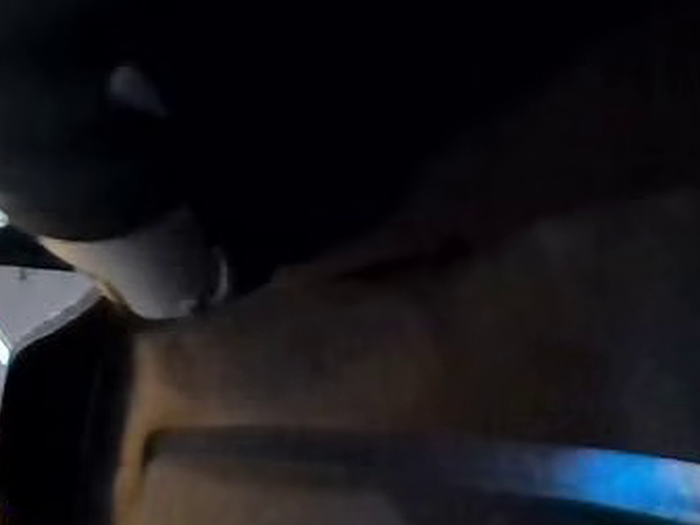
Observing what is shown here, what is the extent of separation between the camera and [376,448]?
0.427 feet

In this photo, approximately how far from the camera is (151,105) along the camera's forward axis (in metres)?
0.113

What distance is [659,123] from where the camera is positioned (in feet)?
0.339

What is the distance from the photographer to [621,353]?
0.338 feet

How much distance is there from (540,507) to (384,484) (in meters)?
0.034

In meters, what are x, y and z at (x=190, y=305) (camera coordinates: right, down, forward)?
(-0.034, 0.009, 0.144)

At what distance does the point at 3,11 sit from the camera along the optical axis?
0.089 meters

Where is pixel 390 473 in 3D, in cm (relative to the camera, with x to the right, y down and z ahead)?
(0.8, 4.3, 12.8)

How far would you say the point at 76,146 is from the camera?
0.109 meters

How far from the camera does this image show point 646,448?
9.9 centimetres

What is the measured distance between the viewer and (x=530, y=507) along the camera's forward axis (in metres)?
0.108

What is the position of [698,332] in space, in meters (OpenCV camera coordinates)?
(0.054, 0.011, 0.097)

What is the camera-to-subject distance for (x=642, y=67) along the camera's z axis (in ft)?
0.343
